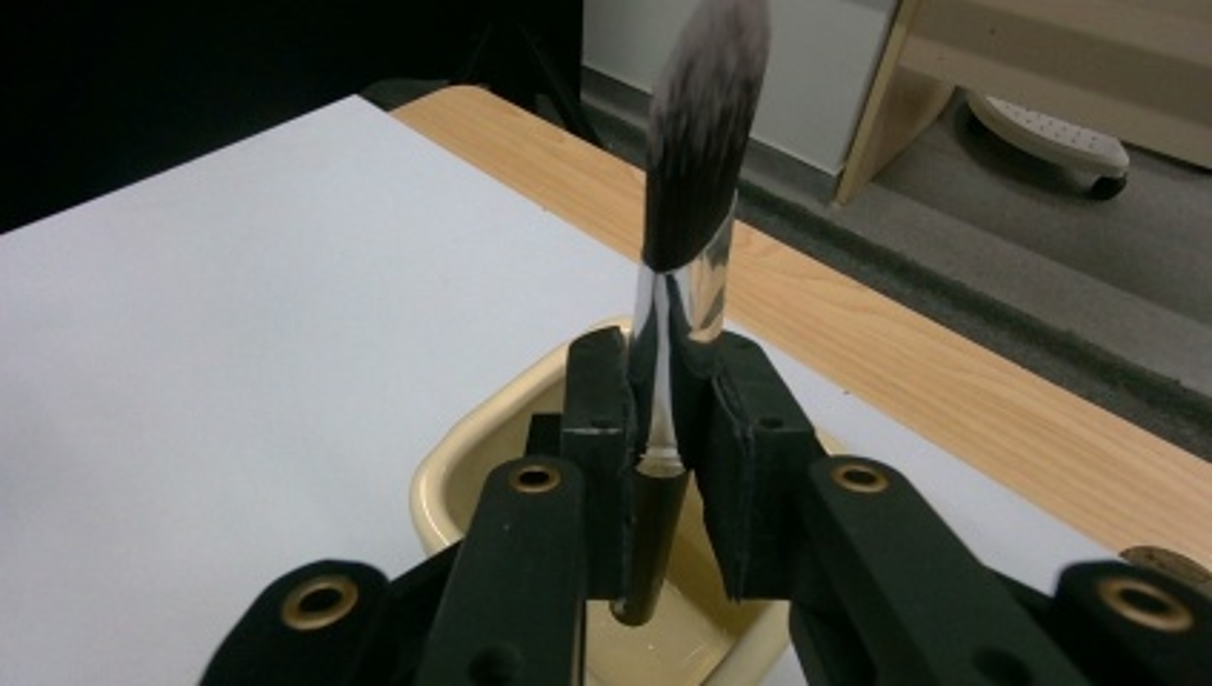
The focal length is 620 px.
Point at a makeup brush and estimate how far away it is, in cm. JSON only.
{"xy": [710, 87], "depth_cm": 6.9}
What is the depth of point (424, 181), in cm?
38.8
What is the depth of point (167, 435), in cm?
26.2
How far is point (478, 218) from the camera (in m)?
0.36
